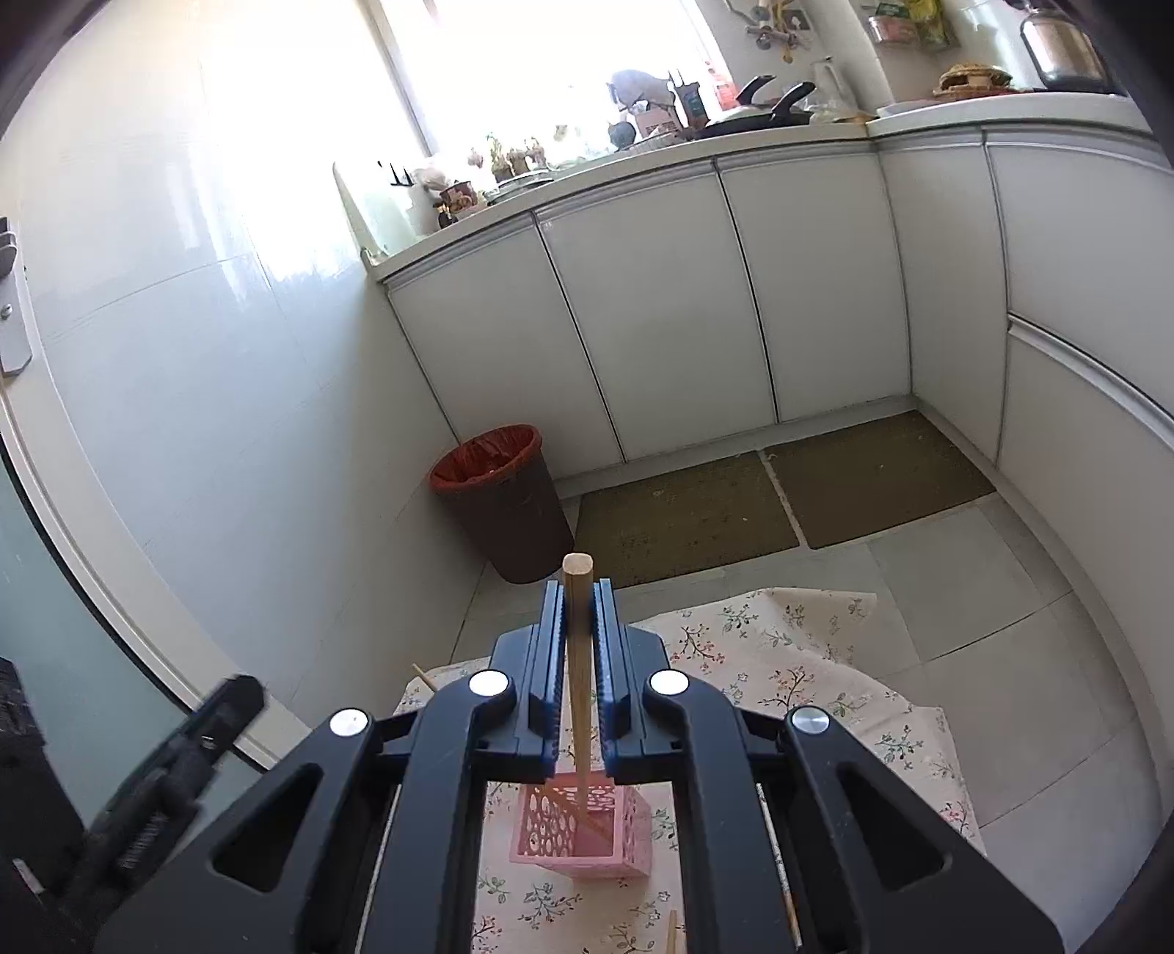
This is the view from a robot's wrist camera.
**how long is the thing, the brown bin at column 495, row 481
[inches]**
14.4in

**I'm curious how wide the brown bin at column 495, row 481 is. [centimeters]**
21.7cm

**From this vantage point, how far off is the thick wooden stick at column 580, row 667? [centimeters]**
12.9cm

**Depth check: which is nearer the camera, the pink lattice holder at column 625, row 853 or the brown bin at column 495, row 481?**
the pink lattice holder

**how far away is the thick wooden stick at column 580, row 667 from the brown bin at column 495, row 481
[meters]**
0.764m

